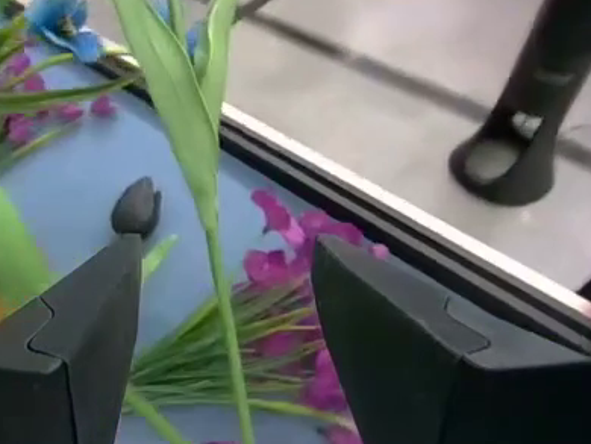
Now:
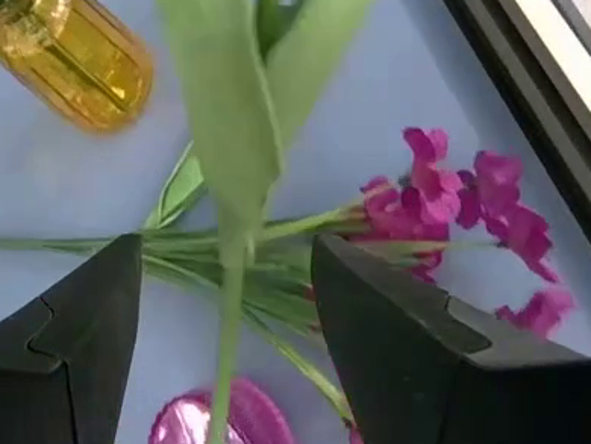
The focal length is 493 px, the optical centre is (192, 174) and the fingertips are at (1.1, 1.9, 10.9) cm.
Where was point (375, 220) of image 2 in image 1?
[258, 280]
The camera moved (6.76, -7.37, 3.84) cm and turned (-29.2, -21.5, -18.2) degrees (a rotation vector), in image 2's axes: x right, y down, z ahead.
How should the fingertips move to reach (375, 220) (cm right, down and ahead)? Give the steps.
Match in image 1: (258, 280)
Lens distortion: small
Without the rotation = (258, 280) rotated by (29.2, 21.5, 18.2) degrees = (469, 73)
Shift in y = 73 - 220 = -147 px
Pixels from centre = 73 - 174 = -101 px
Depth = (focal length * move down - pixels from centre * move ahead) / shift = (493 * (-7.37) - (-101) * 3.84) / (-147) = (-3633.41 - (-387.84)) / (-147) = -3245.57 / (-147) = 22.1 cm
Right of the camera = (x - centre x) * depth / focal length = (375 - 192) * 22.1 / 493 = 8.2 cm
Down from the camera = (y - centre y) * depth / focal length = (220 - 174) * 22.1 / 493 = 2.1 cm
From the fingertips = (right, down, depth) - fingertips = (8.2, 2.1, 22.1) - (1.1, 1.9, 10.9) = (7.1, 0.2, 11.2) cm
Would the fingertips close on that exact spot? no
